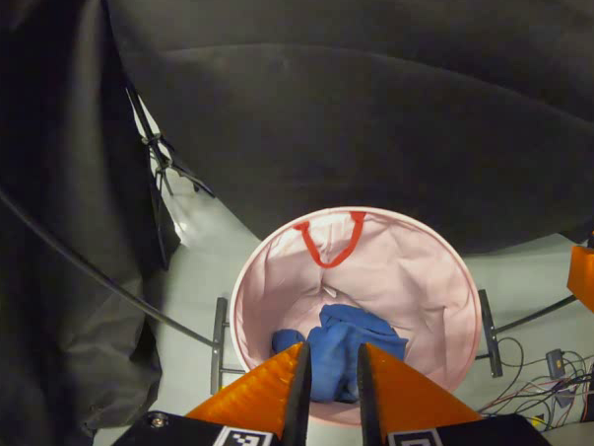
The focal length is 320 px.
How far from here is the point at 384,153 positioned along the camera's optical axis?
0.575 metres

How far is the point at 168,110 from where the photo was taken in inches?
24.09

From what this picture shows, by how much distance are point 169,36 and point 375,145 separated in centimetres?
47.5

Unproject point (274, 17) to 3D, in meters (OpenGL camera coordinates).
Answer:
(-0.050, 0.374, -0.409)

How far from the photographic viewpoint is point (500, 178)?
53.9cm

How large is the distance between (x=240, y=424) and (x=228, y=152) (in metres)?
0.637

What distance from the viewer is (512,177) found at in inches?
20.65

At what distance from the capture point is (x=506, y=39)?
329mm

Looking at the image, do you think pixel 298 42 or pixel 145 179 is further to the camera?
pixel 145 179

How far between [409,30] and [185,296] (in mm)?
911

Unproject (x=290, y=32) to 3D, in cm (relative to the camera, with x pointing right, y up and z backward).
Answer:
(-2.3, 35.1, -42.8)

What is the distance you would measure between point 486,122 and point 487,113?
0.067 feet

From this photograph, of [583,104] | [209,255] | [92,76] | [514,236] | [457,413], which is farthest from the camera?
[209,255]

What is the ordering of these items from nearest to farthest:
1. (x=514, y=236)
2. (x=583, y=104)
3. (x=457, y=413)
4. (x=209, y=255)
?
(x=457, y=413) → (x=583, y=104) → (x=514, y=236) → (x=209, y=255)

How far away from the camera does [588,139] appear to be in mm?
384

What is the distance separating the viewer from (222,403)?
9.8cm

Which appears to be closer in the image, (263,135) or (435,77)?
(435,77)

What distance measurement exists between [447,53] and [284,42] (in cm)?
26.9

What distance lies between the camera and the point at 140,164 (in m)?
0.703

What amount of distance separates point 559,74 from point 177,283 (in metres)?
1.092

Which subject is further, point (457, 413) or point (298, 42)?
point (298, 42)

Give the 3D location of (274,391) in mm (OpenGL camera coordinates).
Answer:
(-11, -77, -111)

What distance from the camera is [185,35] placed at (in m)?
0.460
